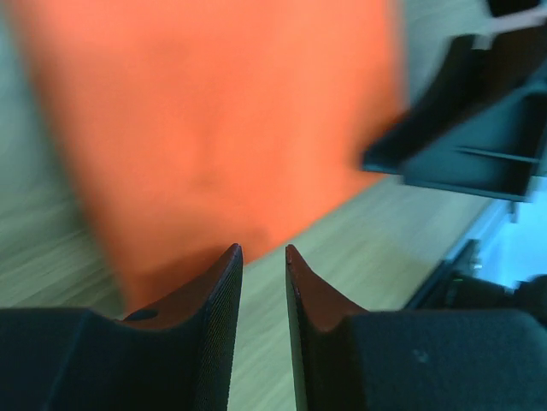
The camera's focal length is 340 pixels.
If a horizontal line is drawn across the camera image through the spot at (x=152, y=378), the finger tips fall above it.
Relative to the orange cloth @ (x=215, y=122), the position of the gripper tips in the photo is lower.
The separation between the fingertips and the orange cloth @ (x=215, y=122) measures 6.1 cm.
